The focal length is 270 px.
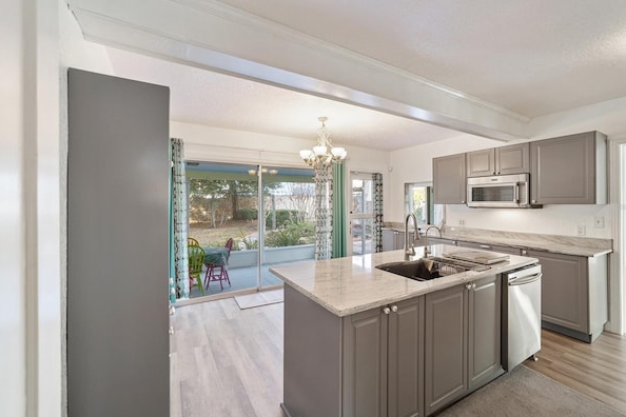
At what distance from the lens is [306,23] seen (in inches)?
68.3

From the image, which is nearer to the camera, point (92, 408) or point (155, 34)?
point (92, 408)

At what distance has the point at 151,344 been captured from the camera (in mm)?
1312

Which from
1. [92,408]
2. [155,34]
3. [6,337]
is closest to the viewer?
[6,337]

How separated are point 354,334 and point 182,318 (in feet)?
9.63

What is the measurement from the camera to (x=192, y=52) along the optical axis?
63.5 inches

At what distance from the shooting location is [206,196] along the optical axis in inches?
173

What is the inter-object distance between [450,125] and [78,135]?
3.22 metres

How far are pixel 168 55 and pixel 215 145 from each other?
8.38ft

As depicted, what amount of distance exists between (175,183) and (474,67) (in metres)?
3.79

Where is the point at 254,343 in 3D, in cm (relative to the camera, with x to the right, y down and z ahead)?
(-62, 145, 292)

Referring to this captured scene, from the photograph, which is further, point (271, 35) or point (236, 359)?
point (236, 359)

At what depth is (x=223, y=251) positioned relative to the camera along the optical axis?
465 centimetres

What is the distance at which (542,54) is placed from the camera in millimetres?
2074

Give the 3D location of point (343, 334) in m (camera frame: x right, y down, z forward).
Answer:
(0.16, 0.66, 1.41)

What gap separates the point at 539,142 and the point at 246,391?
412cm

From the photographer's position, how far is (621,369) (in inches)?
93.1

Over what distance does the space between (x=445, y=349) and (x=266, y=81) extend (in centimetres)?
225

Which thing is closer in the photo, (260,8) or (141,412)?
(141,412)

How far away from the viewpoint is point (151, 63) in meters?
2.29

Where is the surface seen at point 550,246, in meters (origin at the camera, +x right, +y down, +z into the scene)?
(2.84, 0.46, 3.19)

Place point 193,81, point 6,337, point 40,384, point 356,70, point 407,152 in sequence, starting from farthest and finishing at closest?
point 407,152
point 193,81
point 356,70
point 40,384
point 6,337

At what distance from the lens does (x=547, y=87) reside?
2.68 meters
